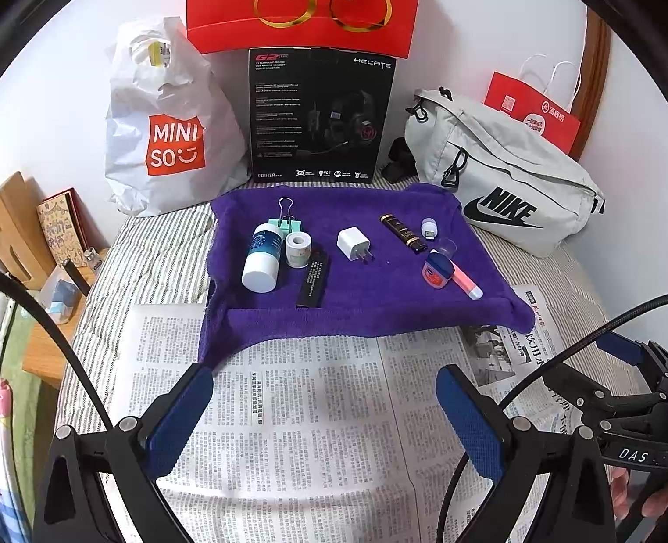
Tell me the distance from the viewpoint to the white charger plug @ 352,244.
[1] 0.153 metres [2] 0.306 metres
2
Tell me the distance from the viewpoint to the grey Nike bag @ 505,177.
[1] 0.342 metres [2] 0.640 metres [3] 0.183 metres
1
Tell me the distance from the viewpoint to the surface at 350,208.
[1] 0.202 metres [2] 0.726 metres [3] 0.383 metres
3
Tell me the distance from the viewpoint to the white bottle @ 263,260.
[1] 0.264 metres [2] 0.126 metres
1
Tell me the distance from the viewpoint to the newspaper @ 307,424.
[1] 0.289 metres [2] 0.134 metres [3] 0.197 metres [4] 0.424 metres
3
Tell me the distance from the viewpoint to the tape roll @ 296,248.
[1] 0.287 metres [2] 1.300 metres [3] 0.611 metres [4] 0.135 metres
1
